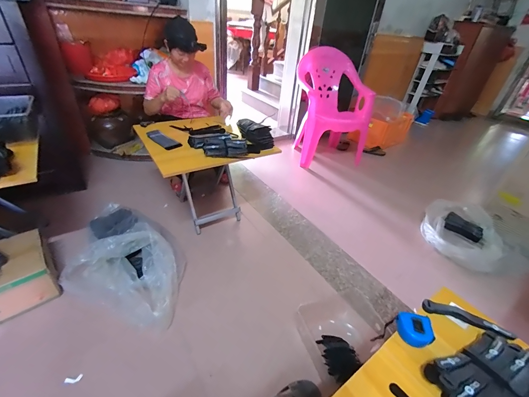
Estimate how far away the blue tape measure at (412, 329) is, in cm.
58.3
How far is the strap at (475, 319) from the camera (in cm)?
62.3
